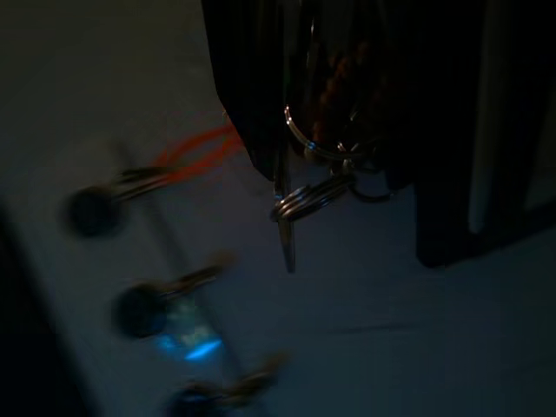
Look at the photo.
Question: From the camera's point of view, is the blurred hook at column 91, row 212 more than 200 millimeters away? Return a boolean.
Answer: False

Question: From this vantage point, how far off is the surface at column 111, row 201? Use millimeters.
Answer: Approx. 139 millimeters.

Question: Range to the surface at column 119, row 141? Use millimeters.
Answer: Approx. 139 millimeters.

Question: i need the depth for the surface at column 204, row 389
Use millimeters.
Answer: Approx. 135 millimeters.

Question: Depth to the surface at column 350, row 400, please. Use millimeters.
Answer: Approx. 132 millimeters.

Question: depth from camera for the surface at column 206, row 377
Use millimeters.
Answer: Approx. 135 millimeters.

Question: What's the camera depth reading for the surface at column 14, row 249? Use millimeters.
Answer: Approx. 145 millimeters.

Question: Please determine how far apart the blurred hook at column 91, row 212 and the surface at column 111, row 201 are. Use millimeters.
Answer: Approx. 10 millimeters.

